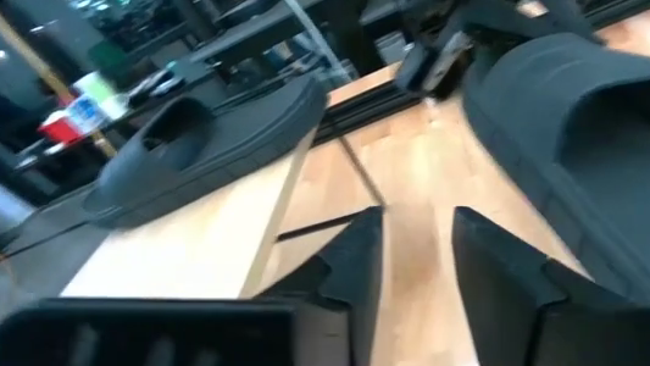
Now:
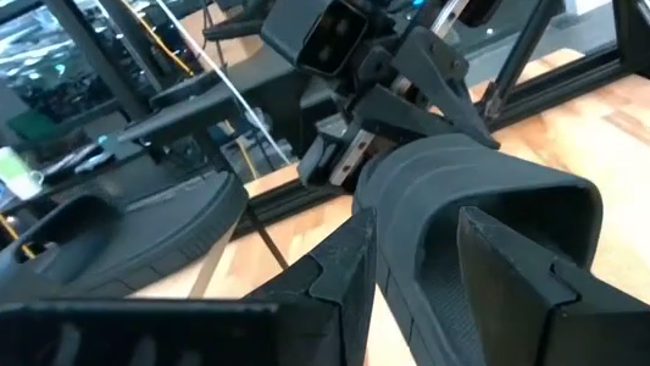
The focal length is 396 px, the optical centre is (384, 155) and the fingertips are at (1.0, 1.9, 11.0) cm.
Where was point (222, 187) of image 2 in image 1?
[307, 86]
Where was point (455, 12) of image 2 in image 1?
out of view
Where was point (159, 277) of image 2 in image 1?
[257, 166]
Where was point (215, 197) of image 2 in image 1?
[301, 95]
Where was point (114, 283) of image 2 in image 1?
[219, 171]
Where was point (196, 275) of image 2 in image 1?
[288, 168]
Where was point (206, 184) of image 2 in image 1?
[291, 85]
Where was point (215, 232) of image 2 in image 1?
[303, 128]
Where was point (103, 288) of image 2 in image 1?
[209, 176]
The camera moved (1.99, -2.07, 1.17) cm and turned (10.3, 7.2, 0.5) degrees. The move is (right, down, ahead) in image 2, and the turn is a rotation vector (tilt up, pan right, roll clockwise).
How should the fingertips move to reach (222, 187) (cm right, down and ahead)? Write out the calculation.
Match in image 1: (307, 86)
Lens distortion: small
With the camera's turn undone = (307, 86) rotated by (-10.3, -7.2, -0.5) degrees = (255, 158)
Parallax in x = 255 − 222 = 33 px
Pixels from centre = 255 − 384 = -129 px
Depth = (focal length × move right − pixels from centre × move ahead) ÷ parallax = (396 × 1.99 − (-129) × 1.17) ÷ 33 = (788.04 − (-150.93)) ÷ 33 = 938.97 ÷ 33 = 28.5 cm
Right of the camera = (x − centre x) × depth ÷ focal length = (222 − 384) × 28.5 ÷ 396 = -11.7 cm
Down from the camera = (y − centre y) × depth ÷ focal length = (187 − 155) × 28.5 ÷ 396 = 2.3 cm
Offset = (right, down, depth) − fingertips = (-11.7, 2.3, 28.5) − (1.0, 1.9, 11.0) = (-12.7, 0.4, 17.5) cm
Between the fingers? no
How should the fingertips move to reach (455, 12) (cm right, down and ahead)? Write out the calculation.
Match in image 1: out of view, so can't triangulate
Depth ≈ 23.8 cm
Right of the camera = (x − centre x) × depth ÷ focal length = (455 − 384) × 23.8 ÷ 396 = 4.3 cm
Down from the camera = (y − centre y) × depth ÷ focal length = (12 − 155) × 23.8 ÷ 396 = -8.6 cm
Offset = (right, down, depth) − fingertips = (4.3, -8.6, 23.8) − (1.0, 1.9, 11.0) = (3.3, -10.5, 12.8) cm
Between the fingers? no
